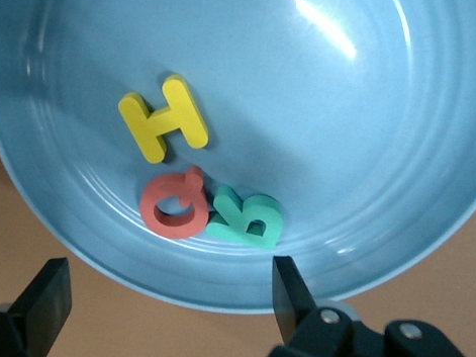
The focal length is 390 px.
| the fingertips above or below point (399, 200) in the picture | below |
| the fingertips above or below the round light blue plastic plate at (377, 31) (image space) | below |
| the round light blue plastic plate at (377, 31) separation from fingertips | 4.9 inches |
